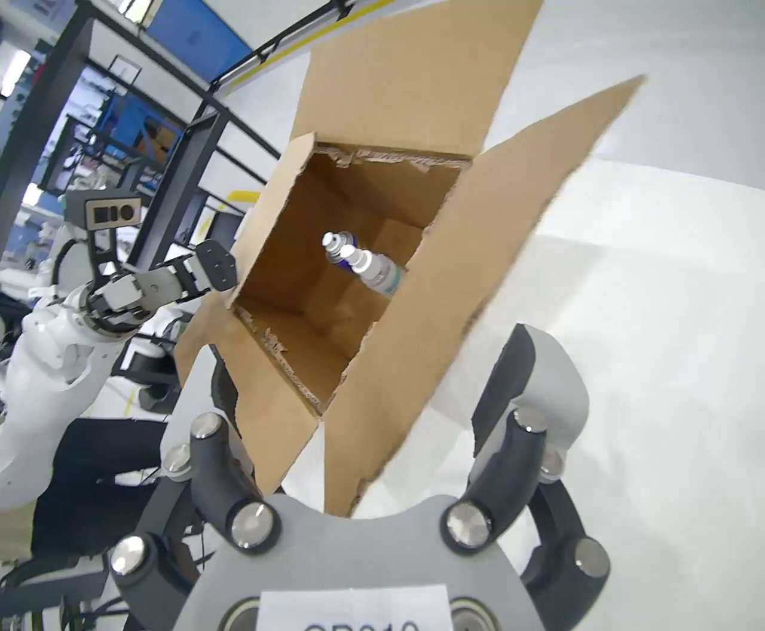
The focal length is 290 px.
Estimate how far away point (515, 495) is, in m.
0.061
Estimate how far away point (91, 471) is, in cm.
67.0
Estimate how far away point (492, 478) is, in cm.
6.3
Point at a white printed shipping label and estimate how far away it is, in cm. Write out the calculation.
Location: (399, 607)
Edges: (259, 607), (449, 607)
Size in the image = 449 - 259 = 190 px
Real size ~ 3.3 cm
Depth = focal length * real size / size in the image = 290 * 3.3 / 190 = 5.0 cm
